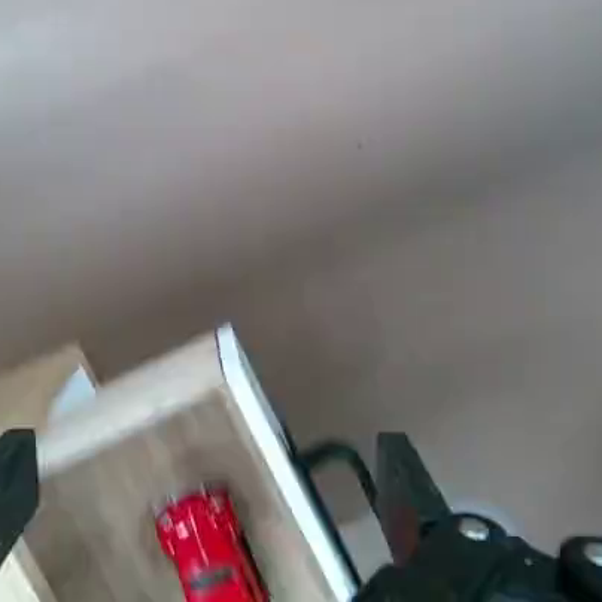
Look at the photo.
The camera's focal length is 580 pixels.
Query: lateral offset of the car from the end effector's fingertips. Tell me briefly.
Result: Best guess: 0.6 in left.
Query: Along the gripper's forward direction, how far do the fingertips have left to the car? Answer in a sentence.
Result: The car is 5.7 in ahead.
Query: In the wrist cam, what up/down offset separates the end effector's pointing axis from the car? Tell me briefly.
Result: Looks like 5.4 in down.
